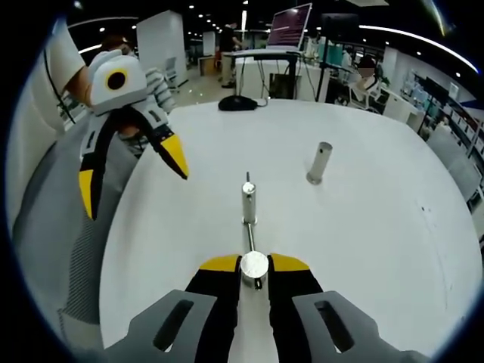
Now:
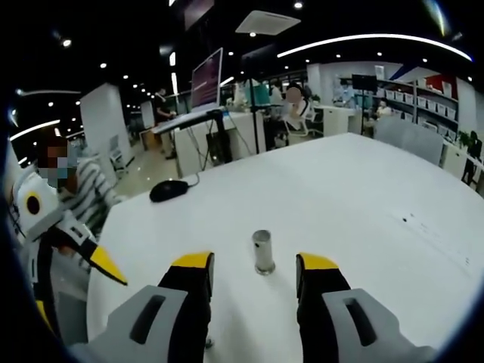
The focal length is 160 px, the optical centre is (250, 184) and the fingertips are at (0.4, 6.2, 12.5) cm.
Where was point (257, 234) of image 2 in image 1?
[323, 143]
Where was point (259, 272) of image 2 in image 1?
[309, 180]
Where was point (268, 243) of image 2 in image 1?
[328, 153]
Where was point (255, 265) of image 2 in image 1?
[308, 173]
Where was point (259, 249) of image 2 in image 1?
[320, 155]
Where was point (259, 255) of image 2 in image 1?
[317, 163]
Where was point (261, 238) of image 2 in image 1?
[326, 146]
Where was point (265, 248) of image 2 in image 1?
[324, 158]
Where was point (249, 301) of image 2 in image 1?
[296, 199]
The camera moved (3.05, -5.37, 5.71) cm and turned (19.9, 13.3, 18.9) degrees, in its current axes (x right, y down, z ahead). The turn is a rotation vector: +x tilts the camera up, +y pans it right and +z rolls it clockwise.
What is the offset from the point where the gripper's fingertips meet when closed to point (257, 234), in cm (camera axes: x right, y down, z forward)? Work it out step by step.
Match in image 1: (323, 143)
Lens distortion: too large to triangulate
Estimated depth ≈ 15.9 cm
Right of the camera ≈ 0.8 cm
Down from the camera ≈ 5.1 cm
Offset = (right, down, depth) - fingertips = (0.8, 5.1, 15.9) - (0.4, 6.2, 12.5) = (0.4, -1.1, 3.4) cm
Between the fingers? no
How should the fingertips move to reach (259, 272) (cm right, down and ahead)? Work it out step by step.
Match in image 1: (309, 180)
Lens distortion: too large to triangulate
Estimated depth ≈ 18.0 cm
Right of the camera ≈ 1.2 cm
Down from the camera ≈ 11.1 cm
Offset = (right, down, depth) - fingertips = (1.2, 11.1, 18.0) - (0.4, 6.2, 12.5) = (0.8, 4.9, 5.5) cm
Between the fingers? no
